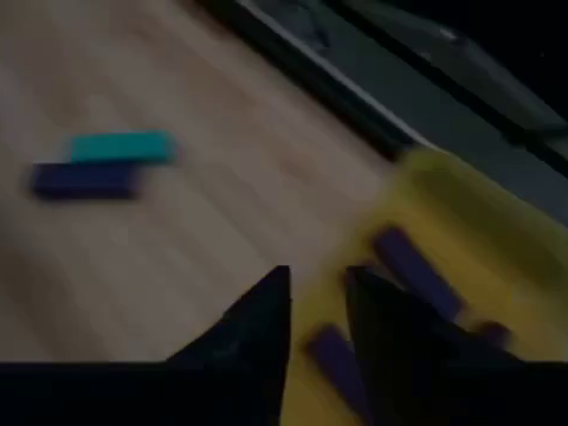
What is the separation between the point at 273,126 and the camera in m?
0.325

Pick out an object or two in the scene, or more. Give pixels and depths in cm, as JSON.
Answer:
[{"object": "cyan block", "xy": [120, 144], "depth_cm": 29.3}]

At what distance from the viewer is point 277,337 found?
0.234ft

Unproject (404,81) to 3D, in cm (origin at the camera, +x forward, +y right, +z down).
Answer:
(145.3, 45.5, -49.9)

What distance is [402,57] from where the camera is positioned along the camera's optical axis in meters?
1.507

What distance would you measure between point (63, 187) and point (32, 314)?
0.089 m

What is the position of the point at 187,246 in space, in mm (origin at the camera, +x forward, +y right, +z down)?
(276, -69, 24)

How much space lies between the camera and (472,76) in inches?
57.42

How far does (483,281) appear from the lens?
0.273 meters

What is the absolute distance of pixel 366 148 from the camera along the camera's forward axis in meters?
0.320

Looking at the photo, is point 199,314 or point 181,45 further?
point 181,45

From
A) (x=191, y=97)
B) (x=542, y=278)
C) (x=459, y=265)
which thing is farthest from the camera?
(x=191, y=97)

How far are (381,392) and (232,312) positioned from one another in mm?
35

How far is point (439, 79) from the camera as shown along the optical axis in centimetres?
146.0

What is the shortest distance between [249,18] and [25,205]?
250 millimetres

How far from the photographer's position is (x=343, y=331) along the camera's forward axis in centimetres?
25.3

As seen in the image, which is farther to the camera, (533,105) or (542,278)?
(533,105)

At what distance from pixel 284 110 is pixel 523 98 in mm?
1424
